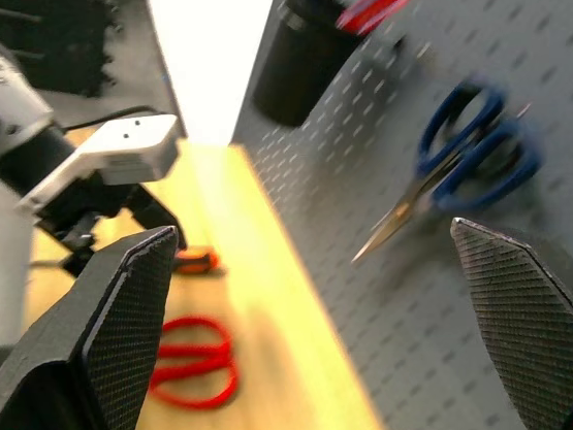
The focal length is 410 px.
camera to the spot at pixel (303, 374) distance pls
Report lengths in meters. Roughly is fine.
About 0.38 meters from the camera.
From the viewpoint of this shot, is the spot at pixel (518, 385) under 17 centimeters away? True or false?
True.
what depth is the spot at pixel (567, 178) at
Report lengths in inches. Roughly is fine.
The spot at pixel (567, 178) sits about 9 inches away.
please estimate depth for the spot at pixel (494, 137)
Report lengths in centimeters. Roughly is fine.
24 centimeters, roughly.
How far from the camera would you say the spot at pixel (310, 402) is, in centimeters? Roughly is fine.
Its depth is about 36 centimeters.
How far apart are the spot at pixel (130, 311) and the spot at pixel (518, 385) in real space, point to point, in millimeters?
It comes to 75 millimeters.
